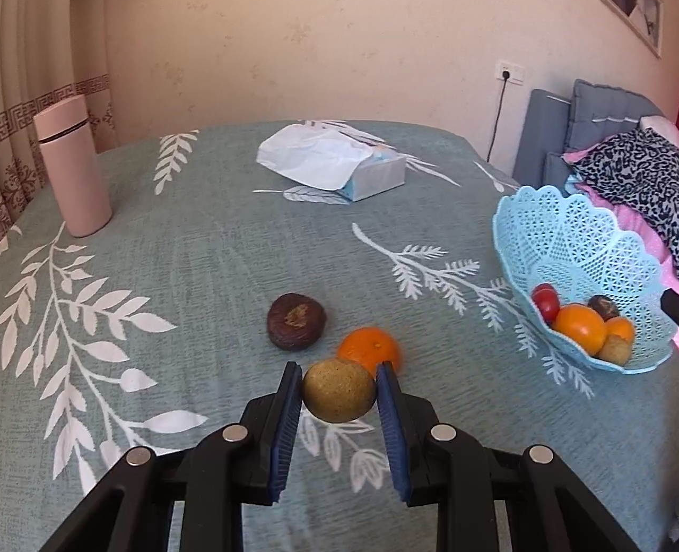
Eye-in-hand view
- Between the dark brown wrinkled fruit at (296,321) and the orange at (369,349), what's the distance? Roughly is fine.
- Straight line: 53 millimetres.
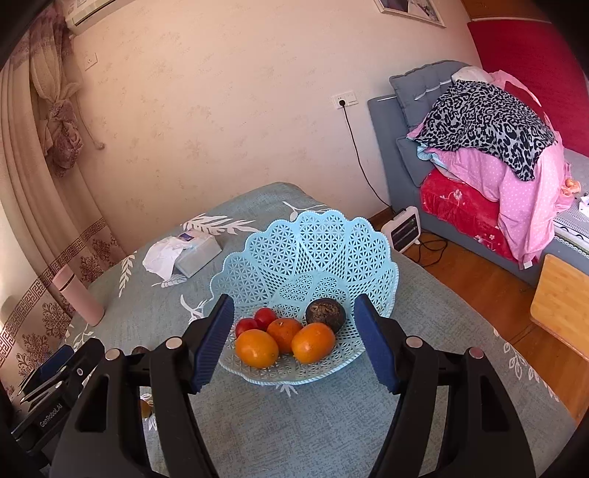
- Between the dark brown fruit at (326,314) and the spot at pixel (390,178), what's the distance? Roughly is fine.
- Straight line: 1471 millimetres.
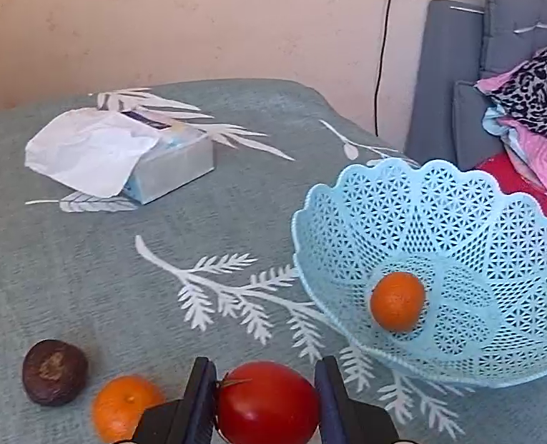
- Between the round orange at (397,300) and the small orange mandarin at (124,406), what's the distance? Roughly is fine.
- Straight line: 173 millimetres.
